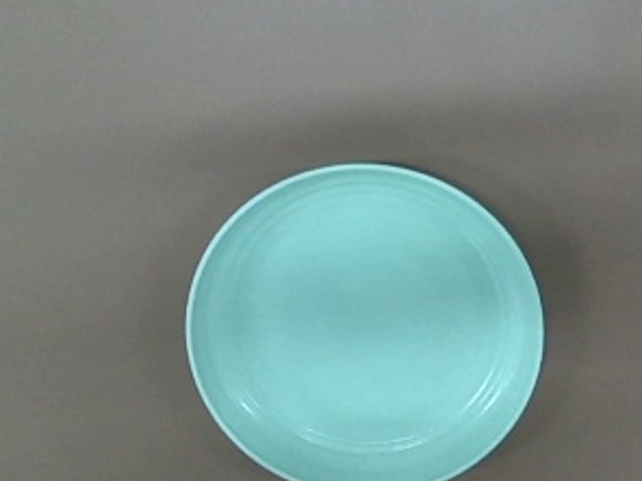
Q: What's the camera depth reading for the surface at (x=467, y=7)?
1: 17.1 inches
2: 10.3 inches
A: 1
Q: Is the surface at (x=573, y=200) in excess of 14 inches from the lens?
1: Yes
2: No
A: 1
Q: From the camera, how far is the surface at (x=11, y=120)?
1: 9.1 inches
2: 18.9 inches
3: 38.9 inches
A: 2
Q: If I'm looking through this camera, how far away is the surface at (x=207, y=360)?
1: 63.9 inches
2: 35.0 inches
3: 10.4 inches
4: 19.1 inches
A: 4
